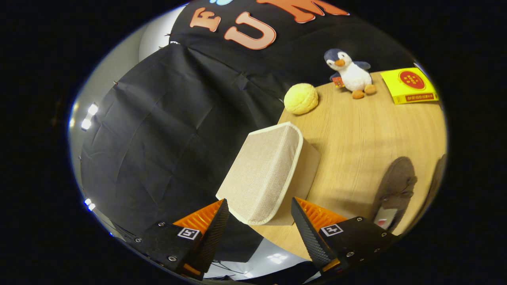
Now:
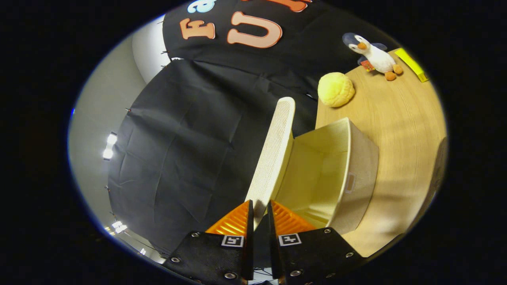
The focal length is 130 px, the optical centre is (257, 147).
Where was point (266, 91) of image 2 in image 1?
[242, 88]
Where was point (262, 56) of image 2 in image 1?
[248, 56]
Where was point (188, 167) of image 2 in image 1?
[154, 147]
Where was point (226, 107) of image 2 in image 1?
[201, 96]
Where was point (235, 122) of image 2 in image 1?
[205, 112]
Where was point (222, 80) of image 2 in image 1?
[206, 70]
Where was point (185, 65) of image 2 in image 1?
[179, 50]
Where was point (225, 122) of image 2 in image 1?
[196, 109]
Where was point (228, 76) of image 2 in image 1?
[212, 68]
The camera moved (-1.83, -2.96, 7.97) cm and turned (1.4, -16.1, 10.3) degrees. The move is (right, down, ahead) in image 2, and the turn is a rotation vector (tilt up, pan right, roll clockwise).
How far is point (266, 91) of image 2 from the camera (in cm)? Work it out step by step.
Match in image 1: (242, 88)
Lens distortion: too large to triangulate
Depth ≈ 100.2 cm
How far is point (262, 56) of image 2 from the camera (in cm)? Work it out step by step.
Match in image 1: (248, 56)
Lens distortion: too large to triangulate
Depth ≈ 72.1 cm
